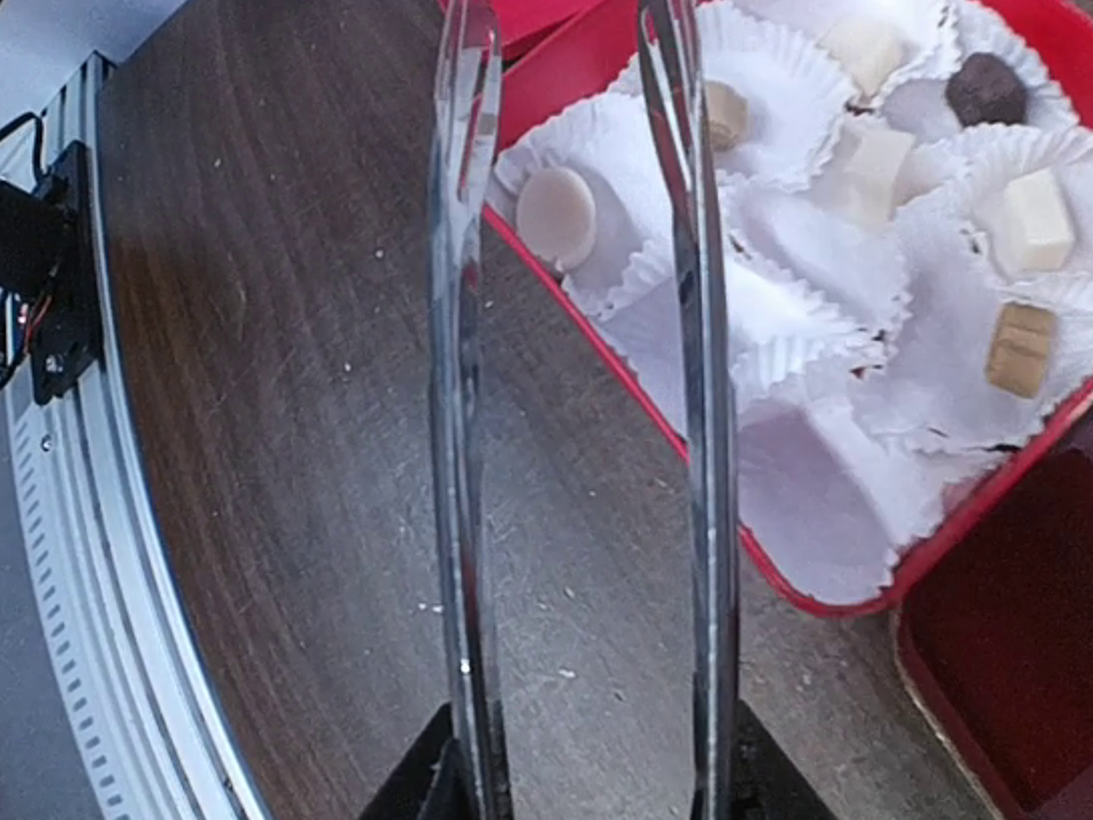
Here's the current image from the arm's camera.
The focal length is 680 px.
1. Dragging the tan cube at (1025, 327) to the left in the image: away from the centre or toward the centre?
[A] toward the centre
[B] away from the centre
A
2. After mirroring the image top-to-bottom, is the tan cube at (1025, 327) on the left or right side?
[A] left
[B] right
B
